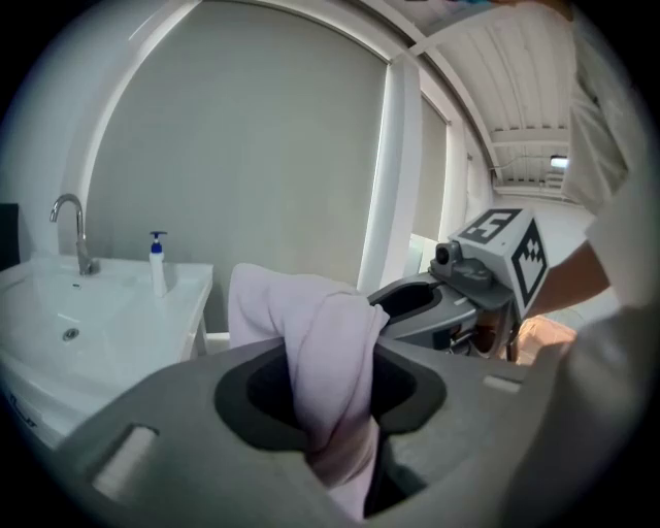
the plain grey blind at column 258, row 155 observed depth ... 56.9 centimetres
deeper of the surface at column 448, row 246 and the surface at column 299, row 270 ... the surface at column 299, row 270
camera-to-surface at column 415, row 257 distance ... 165.4 centimetres
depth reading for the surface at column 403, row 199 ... 83.9 centimetres
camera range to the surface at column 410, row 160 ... 81.2 centimetres
